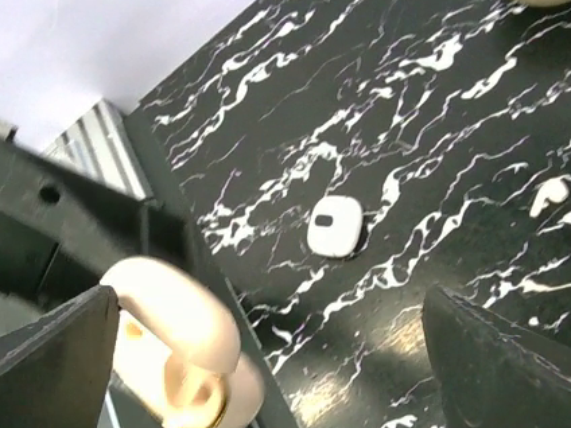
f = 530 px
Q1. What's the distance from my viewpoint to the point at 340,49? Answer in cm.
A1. Estimated at 55.4 cm.

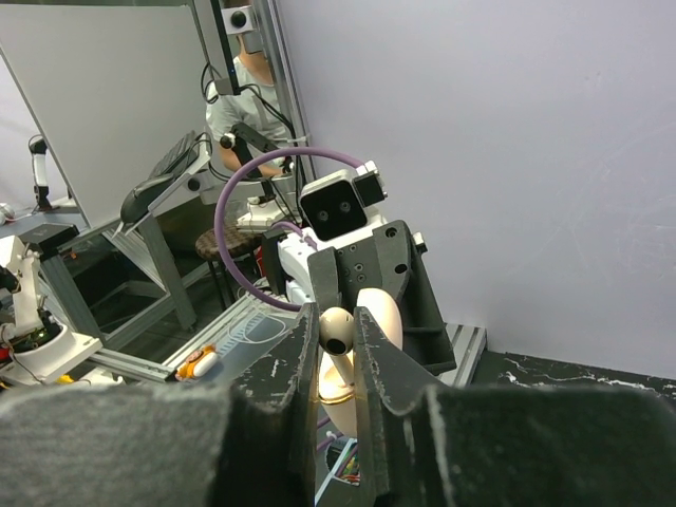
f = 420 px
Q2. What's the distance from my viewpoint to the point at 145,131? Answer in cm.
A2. Estimated at 220.8 cm.

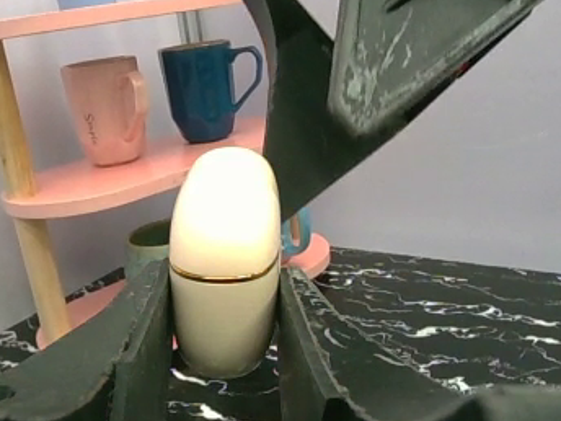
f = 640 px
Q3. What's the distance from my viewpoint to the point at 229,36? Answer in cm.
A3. Estimated at 95.5 cm.

